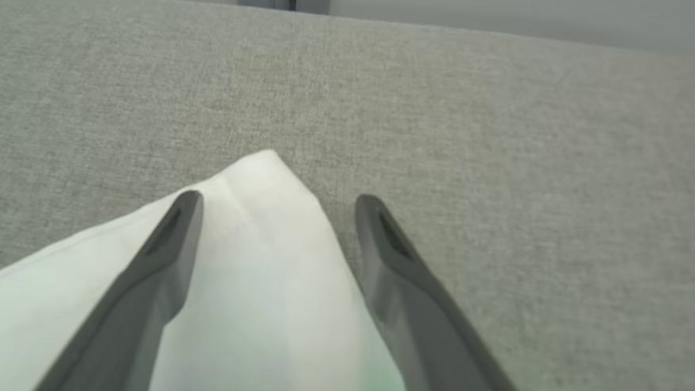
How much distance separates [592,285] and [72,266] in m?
0.153

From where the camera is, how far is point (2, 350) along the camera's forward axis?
88mm

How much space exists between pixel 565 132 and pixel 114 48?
180 millimetres

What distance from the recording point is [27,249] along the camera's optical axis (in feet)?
0.326

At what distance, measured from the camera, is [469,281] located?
0.397ft

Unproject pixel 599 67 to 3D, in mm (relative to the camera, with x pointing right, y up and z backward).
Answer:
(107, 56, -182)

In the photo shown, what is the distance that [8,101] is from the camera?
12.1 centimetres

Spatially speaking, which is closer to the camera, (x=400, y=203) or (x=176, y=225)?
(x=176, y=225)

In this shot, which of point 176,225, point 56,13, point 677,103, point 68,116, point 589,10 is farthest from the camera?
point 589,10

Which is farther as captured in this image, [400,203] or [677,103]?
[677,103]

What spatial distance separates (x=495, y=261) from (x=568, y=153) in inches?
2.22

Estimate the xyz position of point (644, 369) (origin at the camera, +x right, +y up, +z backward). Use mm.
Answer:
(82, -48, -120)

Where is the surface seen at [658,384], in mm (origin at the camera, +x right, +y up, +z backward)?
(85, -52, -119)

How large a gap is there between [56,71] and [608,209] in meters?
0.205

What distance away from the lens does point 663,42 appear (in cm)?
46.8

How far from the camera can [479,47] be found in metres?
0.176

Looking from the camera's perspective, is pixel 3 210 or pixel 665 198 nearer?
pixel 3 210

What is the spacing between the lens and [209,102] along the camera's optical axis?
138 mm

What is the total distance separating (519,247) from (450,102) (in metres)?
0.060

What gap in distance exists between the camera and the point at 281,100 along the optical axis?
0.144m

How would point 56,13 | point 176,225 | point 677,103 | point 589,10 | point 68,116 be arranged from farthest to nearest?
point 589,10
point 677,103
point 56,13
point 68,116
point 176,225

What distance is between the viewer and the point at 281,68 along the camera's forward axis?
0.500ft

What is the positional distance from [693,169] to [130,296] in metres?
0.193
